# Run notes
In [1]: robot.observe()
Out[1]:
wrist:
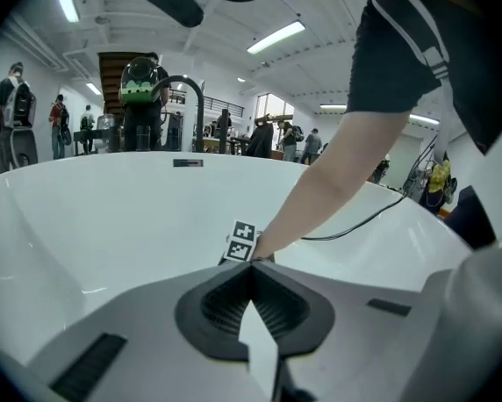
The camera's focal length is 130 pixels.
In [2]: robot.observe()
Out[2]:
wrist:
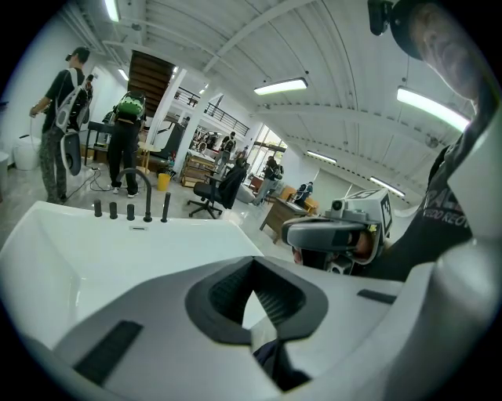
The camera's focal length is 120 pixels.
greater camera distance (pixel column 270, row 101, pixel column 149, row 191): Pixel column 270, row 101.
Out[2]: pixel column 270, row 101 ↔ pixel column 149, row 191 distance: 330.5 cm.
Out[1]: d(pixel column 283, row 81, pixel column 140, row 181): 424.6 cm.
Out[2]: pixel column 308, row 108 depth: 192.7 cm.
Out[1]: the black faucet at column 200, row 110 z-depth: 39.1 cm.
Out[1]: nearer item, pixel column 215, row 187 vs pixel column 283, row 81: Pixel column 215, row 187.
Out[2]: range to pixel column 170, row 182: 222.9 cm.
